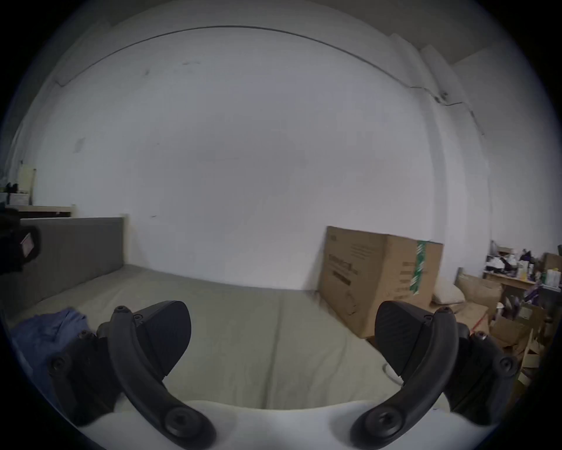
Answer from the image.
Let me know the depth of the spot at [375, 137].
I'd say 1.202 meters.
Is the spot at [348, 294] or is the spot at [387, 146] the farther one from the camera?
I think the spot at [387, 146].
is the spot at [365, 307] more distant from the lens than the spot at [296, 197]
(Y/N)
N.
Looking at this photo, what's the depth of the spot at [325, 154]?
Roughly 1.147 meters from the viewpoint.
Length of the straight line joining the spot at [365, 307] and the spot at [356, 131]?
My estimate is 1.310 meters.
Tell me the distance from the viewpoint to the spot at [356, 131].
I'd estimate 1.175 meters.
